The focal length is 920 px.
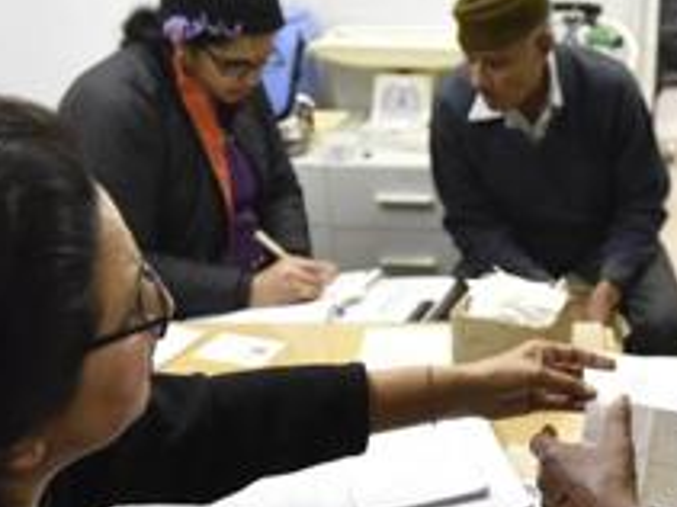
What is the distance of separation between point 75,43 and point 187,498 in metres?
1.81

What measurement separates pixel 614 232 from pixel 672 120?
3.54 m

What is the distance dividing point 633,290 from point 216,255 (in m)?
1.00

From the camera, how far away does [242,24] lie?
1.94 metres

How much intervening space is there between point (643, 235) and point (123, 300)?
169 cm

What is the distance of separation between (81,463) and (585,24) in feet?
7.47

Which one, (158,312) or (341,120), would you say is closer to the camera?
(158,312)

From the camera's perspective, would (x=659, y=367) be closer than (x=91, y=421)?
No

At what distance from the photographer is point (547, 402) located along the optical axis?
1.26 m

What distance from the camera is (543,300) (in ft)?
4.46

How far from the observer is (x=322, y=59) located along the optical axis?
3257mm

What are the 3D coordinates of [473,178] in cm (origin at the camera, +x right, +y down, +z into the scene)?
(35, -19, 231)

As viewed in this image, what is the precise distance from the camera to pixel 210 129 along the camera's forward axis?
2.15 meters

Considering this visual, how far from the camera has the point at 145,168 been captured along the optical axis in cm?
204

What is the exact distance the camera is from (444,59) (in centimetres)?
305

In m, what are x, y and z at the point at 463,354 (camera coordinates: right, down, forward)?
(0.19, 0.15, 1.36)

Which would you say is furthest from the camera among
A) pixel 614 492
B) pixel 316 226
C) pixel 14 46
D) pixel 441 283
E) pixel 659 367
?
pixel 316 226

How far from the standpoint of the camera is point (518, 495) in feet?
3.61

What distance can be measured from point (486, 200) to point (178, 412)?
1.32m

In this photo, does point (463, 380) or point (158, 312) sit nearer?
point (158, 312)

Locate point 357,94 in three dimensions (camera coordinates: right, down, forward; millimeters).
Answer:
(90, -559, 3350)

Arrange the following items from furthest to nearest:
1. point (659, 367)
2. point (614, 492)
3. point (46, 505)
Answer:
point (659, 367) > point (46, 505) > point (614, 492)

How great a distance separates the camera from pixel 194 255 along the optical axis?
7.19 feet
